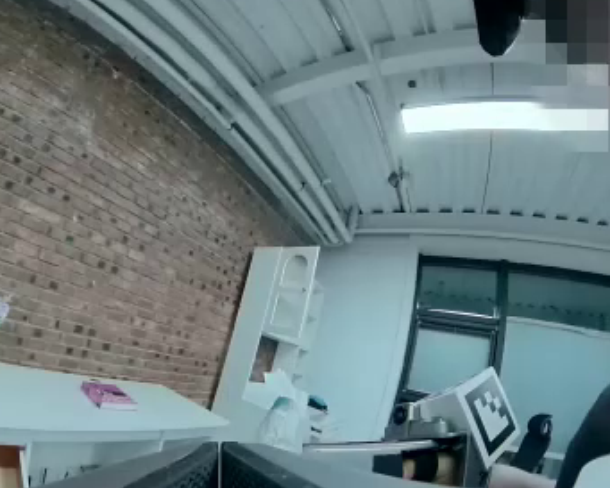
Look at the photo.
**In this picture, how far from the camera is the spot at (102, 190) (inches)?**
Depth: 48.2 inches.

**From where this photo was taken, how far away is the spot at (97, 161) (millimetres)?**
Somewhere near 1203 millimetres.

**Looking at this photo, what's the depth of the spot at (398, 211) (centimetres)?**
Close to 351.5 centimetres.

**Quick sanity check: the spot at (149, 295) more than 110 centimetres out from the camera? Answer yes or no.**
Yes

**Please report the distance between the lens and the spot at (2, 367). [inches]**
It's about 23.3 inches away.

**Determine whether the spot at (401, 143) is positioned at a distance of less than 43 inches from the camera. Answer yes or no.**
No

